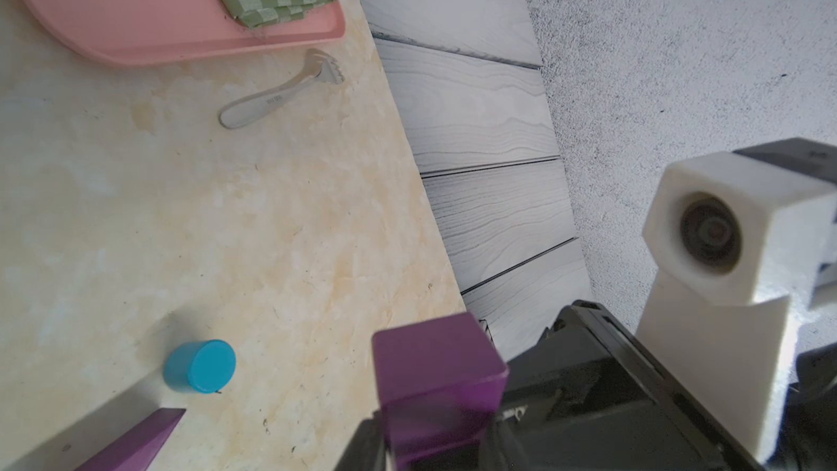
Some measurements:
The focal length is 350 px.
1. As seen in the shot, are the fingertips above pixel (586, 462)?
Yes.
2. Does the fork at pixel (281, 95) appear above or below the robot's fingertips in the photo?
The fork at pixel (281, 95) appears above the robot's fingertips in the photo.
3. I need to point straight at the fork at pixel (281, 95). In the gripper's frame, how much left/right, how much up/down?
Go 13.5 centimetres left and 4.1 centimetres up.
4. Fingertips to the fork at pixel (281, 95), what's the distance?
Estimated at 32.8 centimetres.
